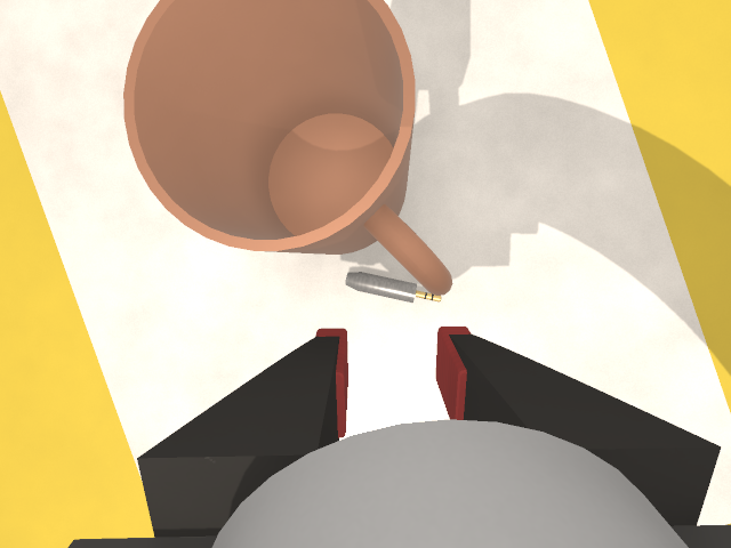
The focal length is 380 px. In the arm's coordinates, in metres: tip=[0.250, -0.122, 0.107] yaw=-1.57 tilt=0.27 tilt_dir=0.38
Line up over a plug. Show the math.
Plug: at (386, 287)
Spot straight below the gripper: (394, 316)
Offset right in the picture ≈ -0.004 m
Offset up in the picture ≈ 0.017 m
Picture right, in the arm's axes = (cos(yaw), sin(yaw)) = (cos(-1.57), sin(-1.57)) = (0.001, -1.000)
Picture up, in the arm's axes = (-sin(yaw), cos(yaw)) = (1.000, 0.001)
Move = offset right * picture right + offset up * picture up = -0.004 * (0.001, -1.000) + 0.017 * (1.000, 0.001) = (0.017, 0.004) m
Target = tip + move = (0.250, -0.122) + (0.017, 0.004) = (0.267, -0.118) m
Distance to move = sqrt(0.017^2 + 0.004^2) = 0.017 m
Lined up already (within 0.02 m)? 0.017 < 0.02, so yes
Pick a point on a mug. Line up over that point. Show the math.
Mug: at (280, 126)
Spot straight below the gripper: (394, 316)
Offset right in the picture ≈ -0.057 m
Offset up in the picture ≈ 0.100 m
Picture right, in the arm's axes = (cos(yaw), sin(yaw)) = (cos(-1.57), sin(-1.57)) = (0.001, -1.000)
Picture up, in the arm's axes = (-sin(yaw), cos(yaw)) = (1.000, 0.001)
Move = offset right * picture right + offset up * picture up = -0.057 * (0.001, -1.000) + 0.100 * (1.000, 0.001) = (0.100, 0.057) m
Target = tip + move = (0.250, -0.122) + (0.100, 0.057) = (0.350, -0.065) m
Distance to move = sqrt(0.100^2 + 0.057^2) = 0.115 m
Lined up already (within 0.02 m)? 0.115 >= 0.02, so no
